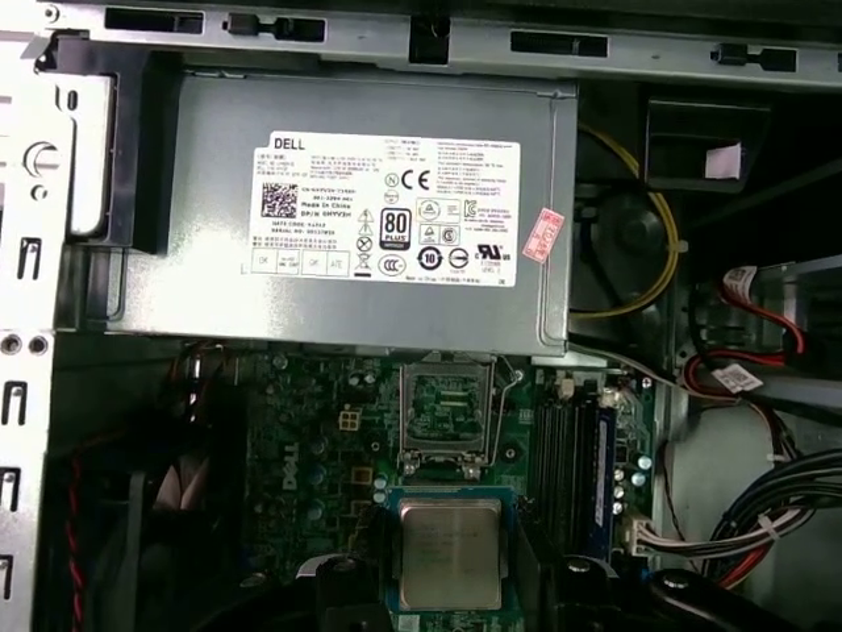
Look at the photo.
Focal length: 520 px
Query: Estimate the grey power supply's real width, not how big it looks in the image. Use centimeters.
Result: 7.9cm
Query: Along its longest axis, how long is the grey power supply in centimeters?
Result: 11.7cm
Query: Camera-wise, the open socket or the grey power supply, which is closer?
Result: the grey power supply
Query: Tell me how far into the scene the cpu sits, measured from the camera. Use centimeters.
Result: 14.9cm
